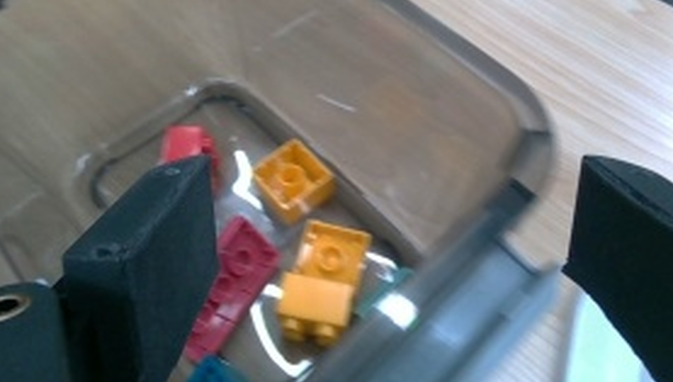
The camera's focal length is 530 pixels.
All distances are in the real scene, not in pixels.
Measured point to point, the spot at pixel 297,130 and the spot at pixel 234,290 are 0.107 metres apart.
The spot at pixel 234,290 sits 0.266 metres from the camera.
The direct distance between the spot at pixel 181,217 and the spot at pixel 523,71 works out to 0.311 metres.
